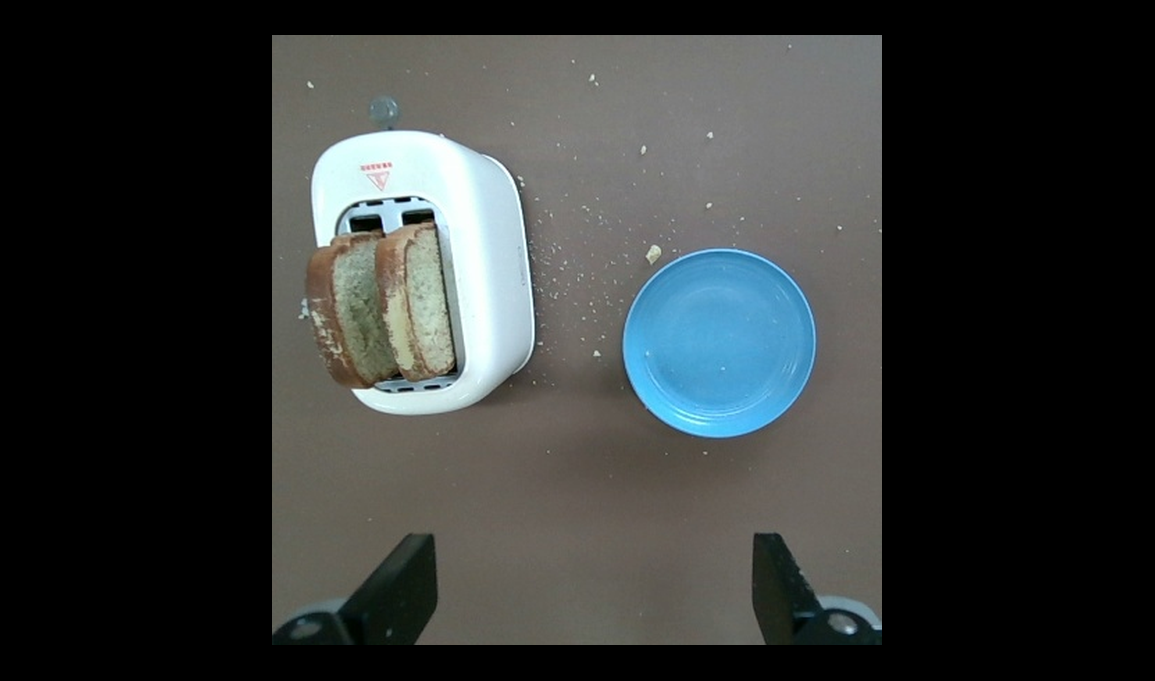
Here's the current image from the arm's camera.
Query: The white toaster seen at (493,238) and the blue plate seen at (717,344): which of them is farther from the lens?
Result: The blue plate.
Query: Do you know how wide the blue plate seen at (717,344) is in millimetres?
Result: 199 millimetres.
